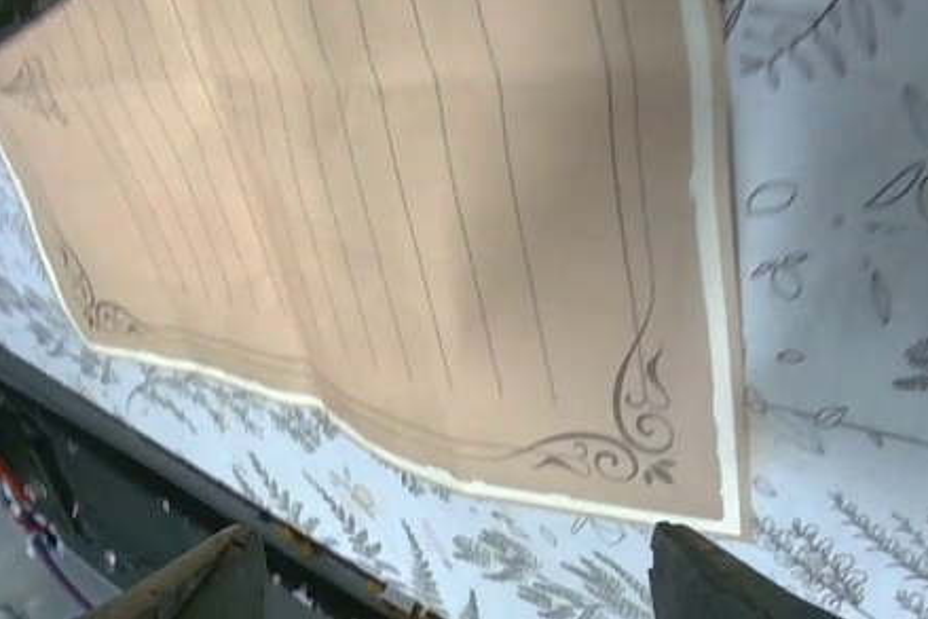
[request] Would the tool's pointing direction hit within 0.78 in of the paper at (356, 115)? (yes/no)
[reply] no
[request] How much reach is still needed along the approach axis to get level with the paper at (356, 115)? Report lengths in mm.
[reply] 86
